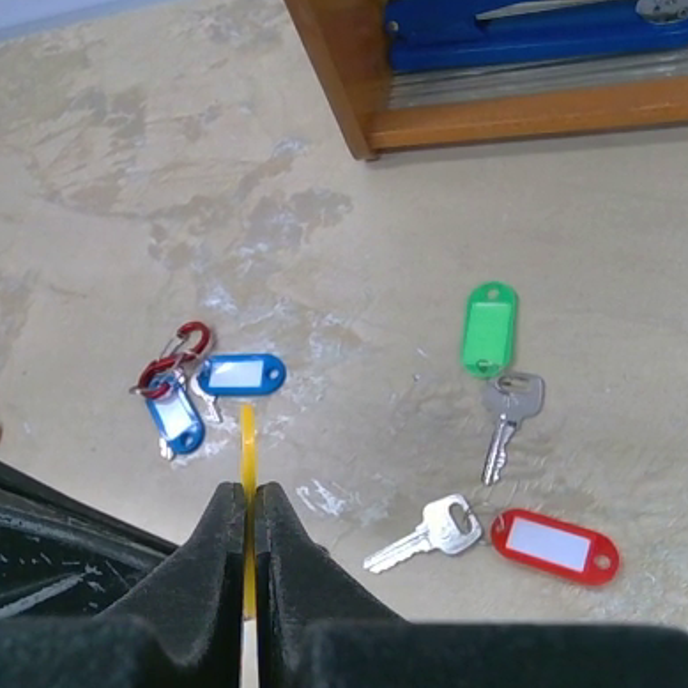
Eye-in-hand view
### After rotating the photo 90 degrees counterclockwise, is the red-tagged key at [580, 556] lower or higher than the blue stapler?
higher

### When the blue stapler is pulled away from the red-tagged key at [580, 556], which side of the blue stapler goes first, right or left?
left

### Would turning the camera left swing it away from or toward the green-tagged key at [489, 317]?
away from

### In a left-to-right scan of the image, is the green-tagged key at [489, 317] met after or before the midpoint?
after

